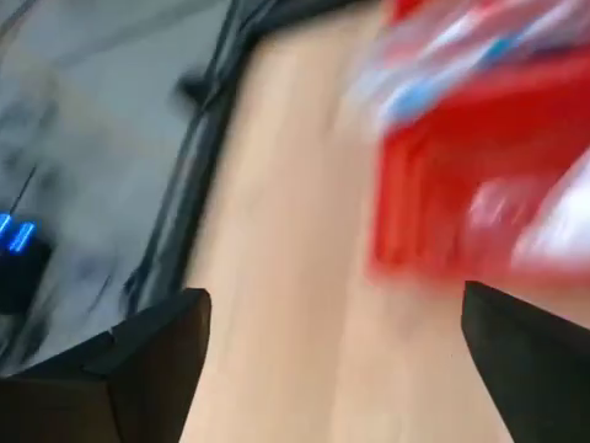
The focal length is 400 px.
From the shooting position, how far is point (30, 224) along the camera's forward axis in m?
2.144

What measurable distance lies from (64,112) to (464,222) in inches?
127.64

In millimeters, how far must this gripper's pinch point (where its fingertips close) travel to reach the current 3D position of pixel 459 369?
152

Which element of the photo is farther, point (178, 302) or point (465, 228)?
point (465, 228)

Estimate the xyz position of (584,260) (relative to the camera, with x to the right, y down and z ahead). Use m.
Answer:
(0.124, 0.017, 0.167)

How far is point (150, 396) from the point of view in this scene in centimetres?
7.1

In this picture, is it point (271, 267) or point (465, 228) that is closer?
point (465, 228)

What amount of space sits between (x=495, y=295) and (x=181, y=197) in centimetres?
33.2

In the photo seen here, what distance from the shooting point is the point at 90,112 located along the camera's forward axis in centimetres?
265.4

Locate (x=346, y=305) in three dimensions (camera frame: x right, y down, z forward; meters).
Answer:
(0.035, 0.057, 0.270)

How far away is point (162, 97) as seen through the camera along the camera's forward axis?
2264mm

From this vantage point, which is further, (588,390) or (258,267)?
(258,267)

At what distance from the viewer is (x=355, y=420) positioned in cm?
23.7

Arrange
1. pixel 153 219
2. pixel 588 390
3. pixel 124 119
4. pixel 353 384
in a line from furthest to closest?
1. pixel 124 119
2. pixel 153 219
3. pixel 353 384
4. pixel 588 390

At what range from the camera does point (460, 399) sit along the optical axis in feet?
0.704

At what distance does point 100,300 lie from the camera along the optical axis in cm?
178.1

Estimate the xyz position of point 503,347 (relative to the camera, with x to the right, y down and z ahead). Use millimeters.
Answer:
(46, 28, 86)

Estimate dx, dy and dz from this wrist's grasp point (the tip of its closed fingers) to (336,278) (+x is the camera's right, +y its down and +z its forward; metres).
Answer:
(0.018, 0.020, 0.174)

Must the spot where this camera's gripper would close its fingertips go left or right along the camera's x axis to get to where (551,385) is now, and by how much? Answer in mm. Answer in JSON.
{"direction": "right", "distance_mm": 36}

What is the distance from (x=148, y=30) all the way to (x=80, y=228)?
1.493m

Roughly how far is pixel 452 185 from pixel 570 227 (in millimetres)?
95

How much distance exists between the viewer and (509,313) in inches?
3.33

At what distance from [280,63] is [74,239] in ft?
6.750

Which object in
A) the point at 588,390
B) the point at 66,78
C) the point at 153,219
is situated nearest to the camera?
the point at 588,390

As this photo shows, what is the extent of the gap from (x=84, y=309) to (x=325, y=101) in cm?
182.7

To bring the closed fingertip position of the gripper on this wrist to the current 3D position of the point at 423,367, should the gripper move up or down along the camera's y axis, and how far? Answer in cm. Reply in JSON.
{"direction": "down", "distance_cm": 6.5}

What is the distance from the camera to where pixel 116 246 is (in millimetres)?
1892
